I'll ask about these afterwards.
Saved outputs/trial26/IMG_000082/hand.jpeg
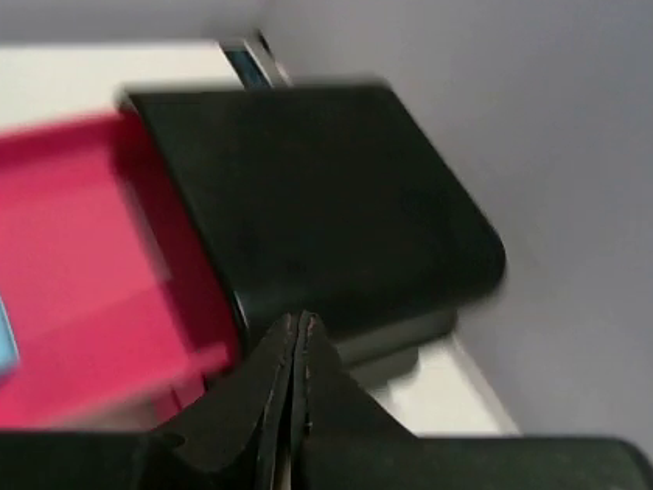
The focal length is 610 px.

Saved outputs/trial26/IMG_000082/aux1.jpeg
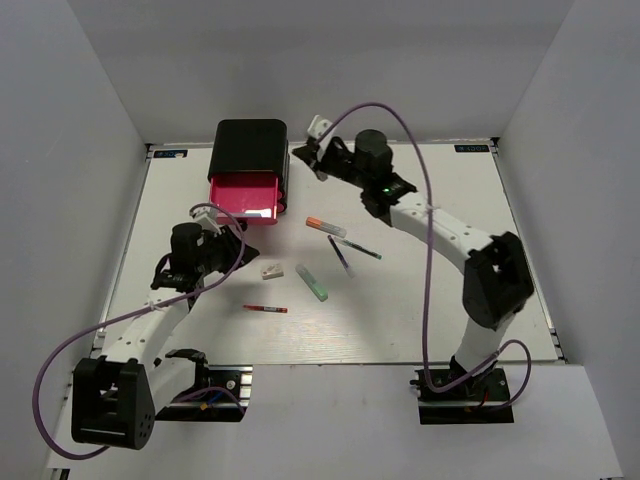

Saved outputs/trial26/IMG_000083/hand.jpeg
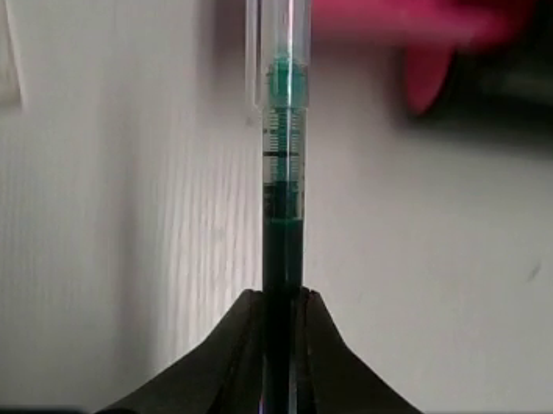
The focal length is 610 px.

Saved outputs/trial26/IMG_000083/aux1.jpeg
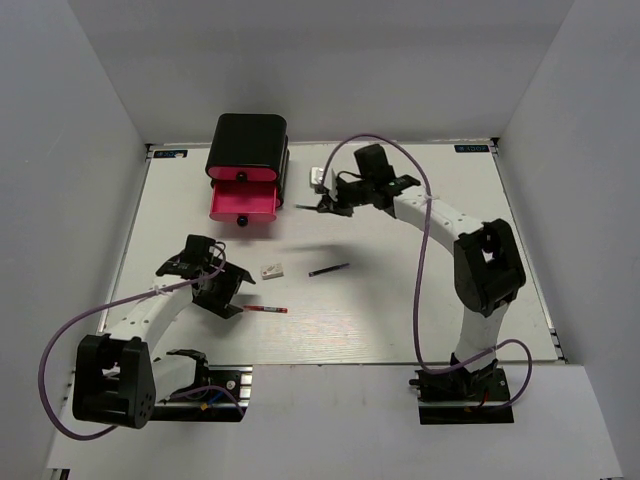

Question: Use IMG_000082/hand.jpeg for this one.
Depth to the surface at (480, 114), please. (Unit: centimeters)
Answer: 53.4 centimeters

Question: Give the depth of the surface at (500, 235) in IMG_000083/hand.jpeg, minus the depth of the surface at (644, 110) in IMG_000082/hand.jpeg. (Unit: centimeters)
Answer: -8.3 centimeters

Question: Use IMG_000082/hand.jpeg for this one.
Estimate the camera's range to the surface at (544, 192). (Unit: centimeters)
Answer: 49.4 centimeters

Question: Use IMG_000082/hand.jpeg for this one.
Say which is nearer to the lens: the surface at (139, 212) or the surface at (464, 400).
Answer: the surface at (139, 212)

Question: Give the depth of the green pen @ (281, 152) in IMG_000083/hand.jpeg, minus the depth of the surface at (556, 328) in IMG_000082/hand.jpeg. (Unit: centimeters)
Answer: -37.7 centimeters

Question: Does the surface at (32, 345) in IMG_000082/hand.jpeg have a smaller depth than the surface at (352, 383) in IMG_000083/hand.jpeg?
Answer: no

